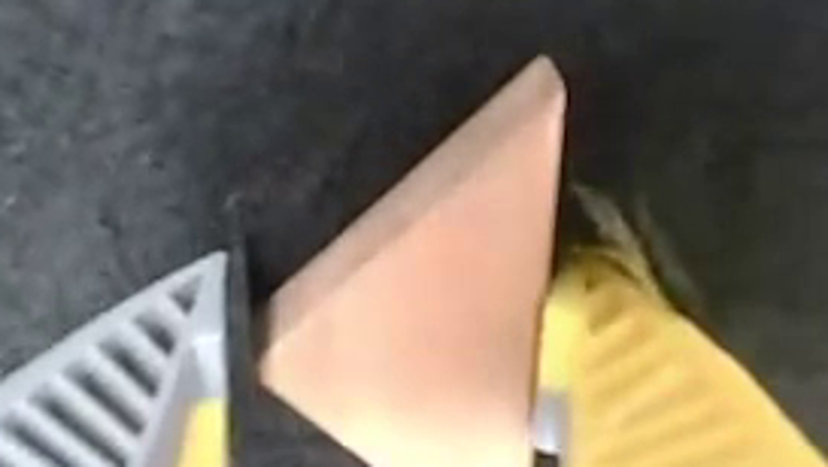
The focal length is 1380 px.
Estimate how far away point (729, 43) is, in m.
0.107
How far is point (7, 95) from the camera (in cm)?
10.2
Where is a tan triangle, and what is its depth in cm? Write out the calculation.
Position in the image: (429, 307)
Opposite edges: (276, 293), (539, 317)
Span in pixels = sqrt((539 - 276)^2 + (317 - 293)^2) = 264 px
Physical span: about 2.1 cm
Depth = focal length * physical span / span in pixels = 1380 * 2.1 / 264 = 11.0 cm
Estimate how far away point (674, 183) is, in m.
0.112
